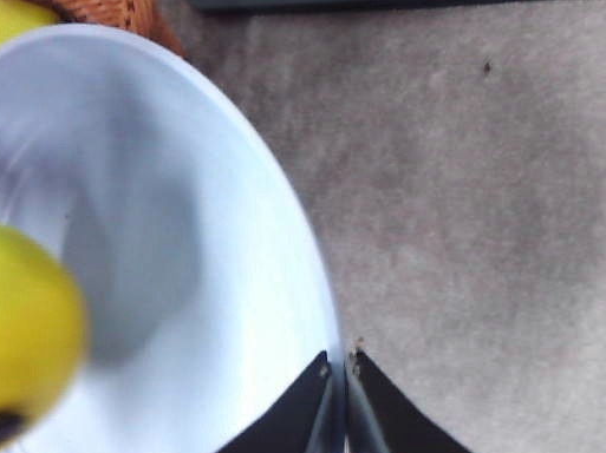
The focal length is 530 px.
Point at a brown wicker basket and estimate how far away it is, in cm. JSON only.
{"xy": [128, 14], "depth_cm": 26.1}
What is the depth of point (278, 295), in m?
0.157
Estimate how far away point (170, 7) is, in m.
0.337
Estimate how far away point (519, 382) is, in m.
0.225
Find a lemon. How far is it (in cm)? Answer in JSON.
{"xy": [20, 309], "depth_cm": 16.7}
